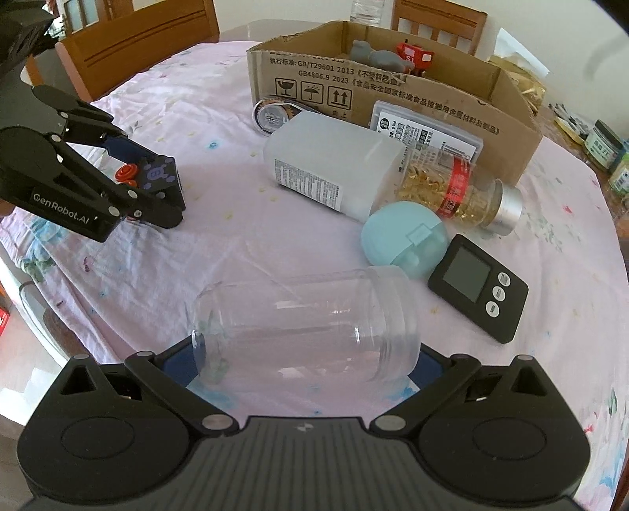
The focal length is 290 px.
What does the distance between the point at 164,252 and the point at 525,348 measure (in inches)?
9.75

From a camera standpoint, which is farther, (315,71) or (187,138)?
(187,138)

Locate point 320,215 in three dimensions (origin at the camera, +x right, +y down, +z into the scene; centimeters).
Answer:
(1.0, -3.7, 19.5)

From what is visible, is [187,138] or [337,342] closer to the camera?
[337,342]

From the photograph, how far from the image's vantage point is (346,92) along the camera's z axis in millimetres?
197

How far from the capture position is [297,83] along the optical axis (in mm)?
206

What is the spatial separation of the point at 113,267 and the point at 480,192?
0.253 m

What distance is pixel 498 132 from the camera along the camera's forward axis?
16.4 cm

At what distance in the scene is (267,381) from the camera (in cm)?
11.7

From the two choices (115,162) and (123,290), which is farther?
(115,162)

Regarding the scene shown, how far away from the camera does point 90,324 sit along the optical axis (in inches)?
5.66

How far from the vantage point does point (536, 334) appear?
15.2 cm

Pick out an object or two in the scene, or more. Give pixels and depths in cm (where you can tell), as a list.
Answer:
- clear plastic jar (307, 326)
- light blue case (404, 239): 16.2 cm
- black digital timer (478, 287): 16.2 cm
- flat labelled case (428, 133): 18.5 cm
- capsule bottle (455, 184): 16.7 cm

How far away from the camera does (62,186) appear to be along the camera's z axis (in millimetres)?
96

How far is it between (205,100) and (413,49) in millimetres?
271

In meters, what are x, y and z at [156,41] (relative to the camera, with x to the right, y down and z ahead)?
(-0.321, -0.492, 0.420)

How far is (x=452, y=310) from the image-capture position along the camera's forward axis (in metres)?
0.162

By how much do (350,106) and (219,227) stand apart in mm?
140
